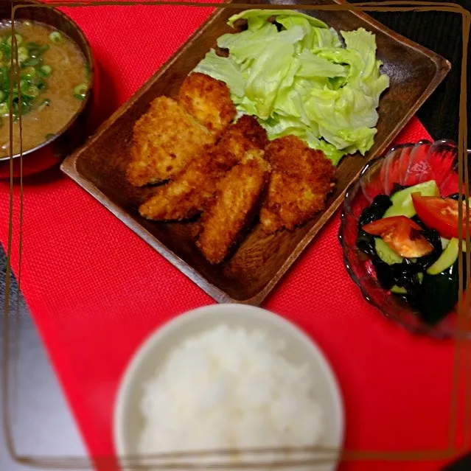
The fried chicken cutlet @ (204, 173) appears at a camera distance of 52.3 centimetres.
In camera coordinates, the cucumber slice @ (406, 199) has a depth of 48.6 centimetres.
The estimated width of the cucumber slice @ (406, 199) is 1.7 centimetres.
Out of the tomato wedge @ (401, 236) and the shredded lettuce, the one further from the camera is the shredded lettuce.
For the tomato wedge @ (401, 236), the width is 2.1 centimetres.
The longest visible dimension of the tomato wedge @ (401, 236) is 4.1 centimetres.
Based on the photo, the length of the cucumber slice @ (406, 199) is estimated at 3.9 centimetres.
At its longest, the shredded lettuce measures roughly 12.5 centimetres.
